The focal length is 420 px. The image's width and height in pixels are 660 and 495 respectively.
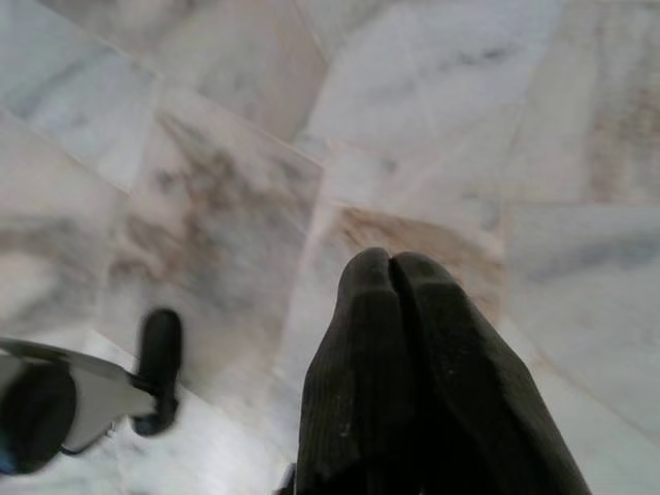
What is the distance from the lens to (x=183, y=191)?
0.690 m

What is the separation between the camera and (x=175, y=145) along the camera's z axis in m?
0.699

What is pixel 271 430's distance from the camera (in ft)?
2.124

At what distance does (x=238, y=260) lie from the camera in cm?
67.1

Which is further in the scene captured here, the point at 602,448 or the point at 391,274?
the point at 602,448

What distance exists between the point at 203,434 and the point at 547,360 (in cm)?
54.0

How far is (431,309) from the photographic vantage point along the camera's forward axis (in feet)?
0.222

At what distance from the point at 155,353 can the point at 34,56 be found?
59.8 centimetres

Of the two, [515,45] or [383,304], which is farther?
[515,45]

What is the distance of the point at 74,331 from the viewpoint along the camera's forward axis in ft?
2.253

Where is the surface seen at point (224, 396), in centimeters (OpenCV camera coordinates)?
(-16.6, 23.9, 65.6)

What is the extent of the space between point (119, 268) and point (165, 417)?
24.8cm

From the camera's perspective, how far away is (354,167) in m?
0.672

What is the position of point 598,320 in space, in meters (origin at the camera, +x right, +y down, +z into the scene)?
(0.403, 0.115, 0.629)

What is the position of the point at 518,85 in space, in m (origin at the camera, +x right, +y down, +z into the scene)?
(0.299, -0.252, 0.666)

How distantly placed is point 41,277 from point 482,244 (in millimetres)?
721

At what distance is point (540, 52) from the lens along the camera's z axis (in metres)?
0.670

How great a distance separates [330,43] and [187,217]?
0.371 m

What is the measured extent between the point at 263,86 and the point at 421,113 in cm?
26.3

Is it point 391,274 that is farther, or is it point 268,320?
point 268,320

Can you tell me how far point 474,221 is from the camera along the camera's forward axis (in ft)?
2.140
